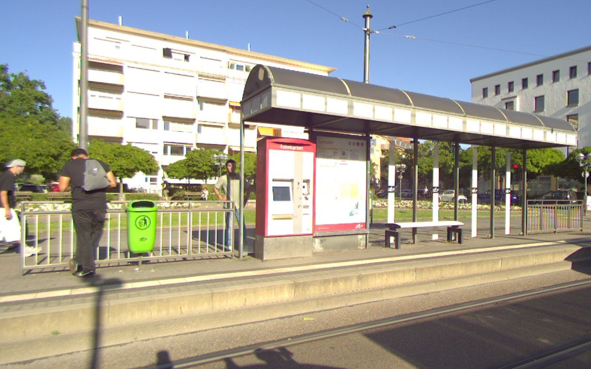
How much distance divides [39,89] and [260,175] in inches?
2968

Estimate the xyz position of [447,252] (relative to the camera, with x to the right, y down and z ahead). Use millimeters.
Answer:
(2684, 1153, 6725)

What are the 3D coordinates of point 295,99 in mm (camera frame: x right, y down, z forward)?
(9, -1187, 5715)

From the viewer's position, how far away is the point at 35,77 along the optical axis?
6877cm

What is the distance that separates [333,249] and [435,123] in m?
2.93

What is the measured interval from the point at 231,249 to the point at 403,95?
4.19 meters

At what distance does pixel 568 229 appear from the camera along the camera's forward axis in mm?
10904

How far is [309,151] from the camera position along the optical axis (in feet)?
22.1

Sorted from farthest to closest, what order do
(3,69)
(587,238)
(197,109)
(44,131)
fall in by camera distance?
1. (3,69)
2. (197,109)
3. (44,131)
4. (587,238)

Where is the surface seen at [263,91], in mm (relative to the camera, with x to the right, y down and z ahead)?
(-447, -1272, 5669)

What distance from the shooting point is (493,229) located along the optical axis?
11.2 m

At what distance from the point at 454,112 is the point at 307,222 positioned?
3.36m

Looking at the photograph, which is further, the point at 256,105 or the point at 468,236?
the point at 468,236

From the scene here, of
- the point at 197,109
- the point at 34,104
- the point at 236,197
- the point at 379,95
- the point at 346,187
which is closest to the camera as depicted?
the point at 379,95

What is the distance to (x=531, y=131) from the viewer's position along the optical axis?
8.22 m

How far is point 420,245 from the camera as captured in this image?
7.50 m

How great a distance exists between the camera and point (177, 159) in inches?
1627

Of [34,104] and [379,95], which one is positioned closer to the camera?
[379,95]

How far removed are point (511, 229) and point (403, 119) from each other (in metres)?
6.41

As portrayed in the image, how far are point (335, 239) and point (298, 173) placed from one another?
5.47 ft

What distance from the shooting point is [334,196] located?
24.7 feet

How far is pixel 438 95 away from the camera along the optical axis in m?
7.37

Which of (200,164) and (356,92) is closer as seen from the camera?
(356,92)
